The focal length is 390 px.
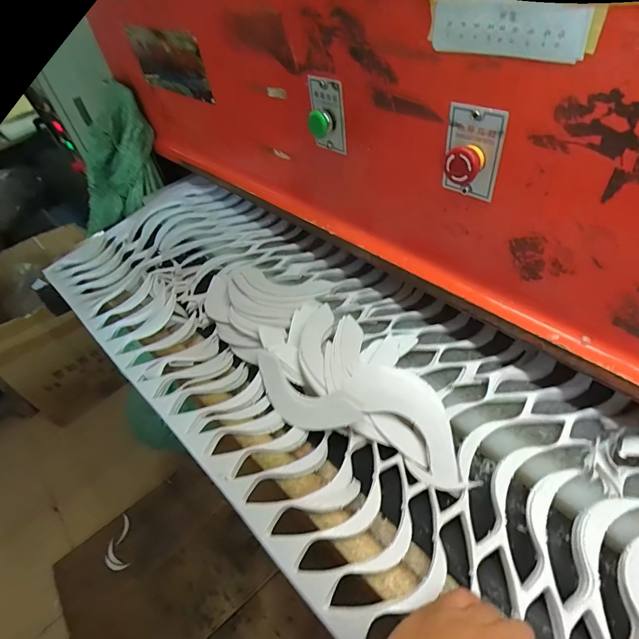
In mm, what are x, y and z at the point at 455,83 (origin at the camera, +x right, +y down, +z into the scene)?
(130, -226, 376)

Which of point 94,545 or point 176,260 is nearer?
point 176,260

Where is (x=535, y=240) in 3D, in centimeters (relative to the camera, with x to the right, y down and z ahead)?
(22.5, -8.3, 40.9)

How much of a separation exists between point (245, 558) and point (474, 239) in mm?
1177

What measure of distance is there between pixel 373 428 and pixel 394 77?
0.400m

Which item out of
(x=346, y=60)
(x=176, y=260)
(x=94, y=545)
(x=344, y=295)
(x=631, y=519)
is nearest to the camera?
(x=631, y=519)

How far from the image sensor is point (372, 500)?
0.417 metres

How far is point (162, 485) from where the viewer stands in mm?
1320

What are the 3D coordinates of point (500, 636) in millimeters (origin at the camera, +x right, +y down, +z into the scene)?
(135, 238, 294)

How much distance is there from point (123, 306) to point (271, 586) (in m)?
0.983

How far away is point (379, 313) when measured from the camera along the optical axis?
0.616 meters

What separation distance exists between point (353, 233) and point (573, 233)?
316mm

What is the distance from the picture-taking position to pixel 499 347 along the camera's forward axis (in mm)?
548

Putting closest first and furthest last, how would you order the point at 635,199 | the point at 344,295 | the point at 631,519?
the point at 635,199, the point at 631,519, the point at 344,295

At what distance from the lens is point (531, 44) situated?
31.1 centimetres

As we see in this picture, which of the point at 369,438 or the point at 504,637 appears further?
the point at 369,438

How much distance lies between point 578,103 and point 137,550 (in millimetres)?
1479

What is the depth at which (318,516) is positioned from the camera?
40.8 cm

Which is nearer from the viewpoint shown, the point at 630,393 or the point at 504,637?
the point at 504,637

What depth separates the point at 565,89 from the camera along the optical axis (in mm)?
314

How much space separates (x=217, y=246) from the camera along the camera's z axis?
79.2cm

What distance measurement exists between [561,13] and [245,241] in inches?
23.32

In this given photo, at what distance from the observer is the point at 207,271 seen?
729 mm
